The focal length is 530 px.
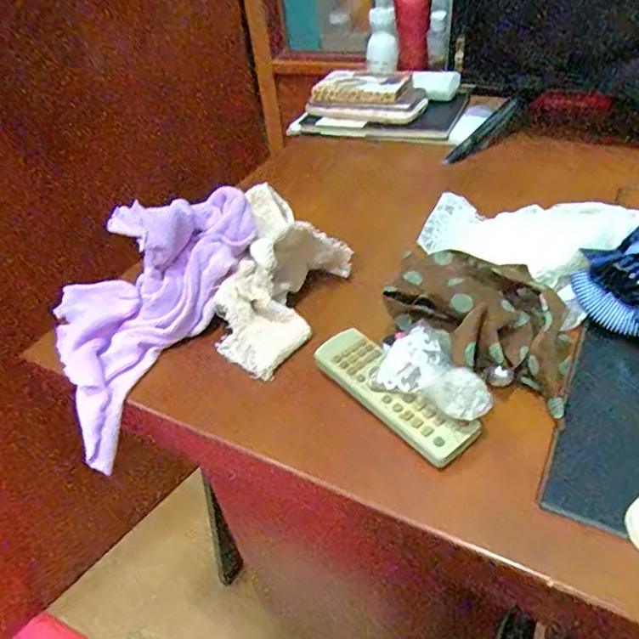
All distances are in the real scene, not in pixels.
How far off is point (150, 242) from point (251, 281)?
0.081 meters

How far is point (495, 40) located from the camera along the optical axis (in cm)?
63.0

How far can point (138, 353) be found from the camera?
16.25 inches

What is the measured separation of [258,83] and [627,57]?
63.1 cm

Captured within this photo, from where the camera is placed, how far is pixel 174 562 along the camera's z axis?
3.456 ft

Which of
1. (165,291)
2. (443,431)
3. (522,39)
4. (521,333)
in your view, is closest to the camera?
(443,431)

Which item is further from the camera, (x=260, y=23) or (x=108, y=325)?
(x=260, y=23)

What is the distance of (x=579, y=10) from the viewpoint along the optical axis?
595 mm

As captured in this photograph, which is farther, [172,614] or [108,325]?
[172,614]

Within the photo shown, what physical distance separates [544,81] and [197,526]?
99.9cm

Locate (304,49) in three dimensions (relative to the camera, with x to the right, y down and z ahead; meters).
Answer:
(-0.026, -0.478, 0.934)

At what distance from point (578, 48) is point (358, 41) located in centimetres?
43.2

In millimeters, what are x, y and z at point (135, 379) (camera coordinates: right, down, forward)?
(-140, 46, 401)

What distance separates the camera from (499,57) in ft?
2.092

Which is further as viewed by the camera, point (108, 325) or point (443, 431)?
point (108, 325)

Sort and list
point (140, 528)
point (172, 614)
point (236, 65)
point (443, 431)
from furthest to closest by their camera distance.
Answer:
point (140, 528), point (172, 614), point (236, 65), point (443, 431)

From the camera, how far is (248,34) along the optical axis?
0.907 metres

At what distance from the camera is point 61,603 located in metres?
1.027

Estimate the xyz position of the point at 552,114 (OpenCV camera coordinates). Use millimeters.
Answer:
(285, -251, 645)

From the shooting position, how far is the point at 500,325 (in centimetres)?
35.2

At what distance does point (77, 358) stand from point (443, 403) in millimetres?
282

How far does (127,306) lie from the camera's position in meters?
0.438

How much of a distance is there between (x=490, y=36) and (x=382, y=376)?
500 mm
